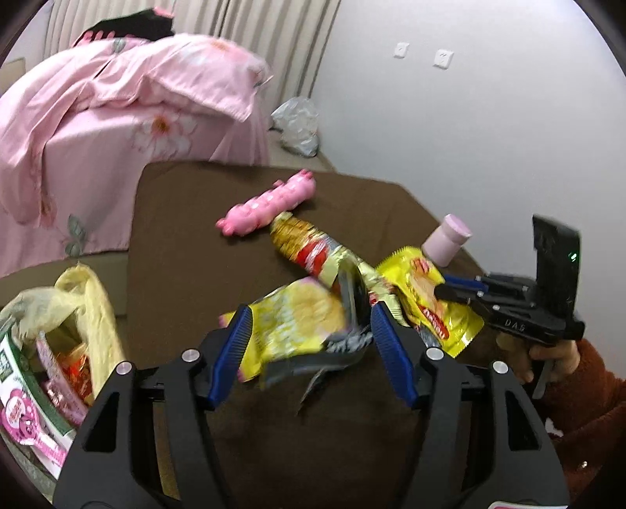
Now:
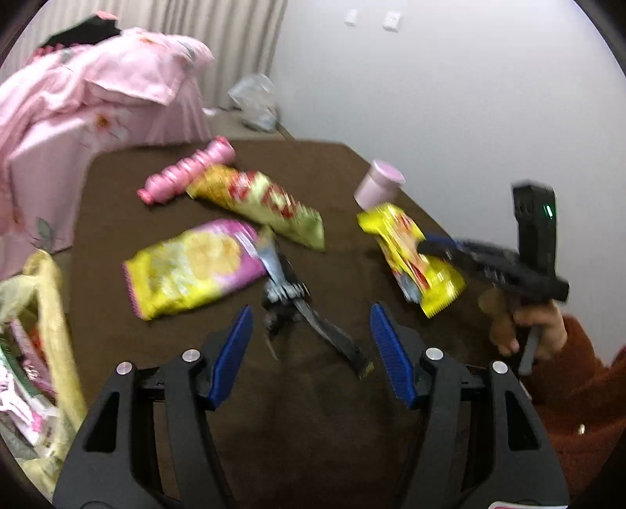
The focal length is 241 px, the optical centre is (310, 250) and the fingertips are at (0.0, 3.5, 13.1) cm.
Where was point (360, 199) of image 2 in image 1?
[429, 252]
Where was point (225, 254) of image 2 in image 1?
[331, 310]
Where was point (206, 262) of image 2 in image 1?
[313, 318]
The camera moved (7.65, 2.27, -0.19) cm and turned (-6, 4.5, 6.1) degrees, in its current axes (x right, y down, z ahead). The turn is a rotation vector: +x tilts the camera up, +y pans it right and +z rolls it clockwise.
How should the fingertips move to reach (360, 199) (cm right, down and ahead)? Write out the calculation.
In image 1: (429, 252)
Lens distortion: too large to triangulate
Depth by eye ≈ 34.9 cm
Right of the camera ≈ 7.4 cm
Down from the camera ≈ -7.5 cm
From the fingertips = (right, down, depth) − fingertips = (7.4, -7.5, 34.9) − (0.0, 3.5, 13.1) = (7.4, -11.0, 21.8) cm
Would the fingertips close on that exact spot? no
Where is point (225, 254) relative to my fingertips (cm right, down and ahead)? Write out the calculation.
In image 1: (331, 310)
Lens distortion: small
Without the rotation = (331, 310) rotated by (6, -4.5, -6.1) degrees = (317, 282)
Shift in x = 317 − 225 = 92 px
Pixels from centre = 317 − 310 = 7 px
Depth = (focal length × move right − pixels from centre × move ahead) / shift = (241 × 7.65 − 7 × (-0.19)) / 92 = (1843.65 − (-1.33)) / 92 = 1844.98 / 92 = 20.1 cm
Right of the camera ≈ -7.3 cm
Down from the camera ≈ 0.4 cm
From the fingertips = (right, down, depth) − fingertips = (-7.3, 0.4, 20.1) − (0.0, 3.5, 13.1) = (-7.3, -3.1, 7.0) cm
Would the fingertips close on that exact spot? no
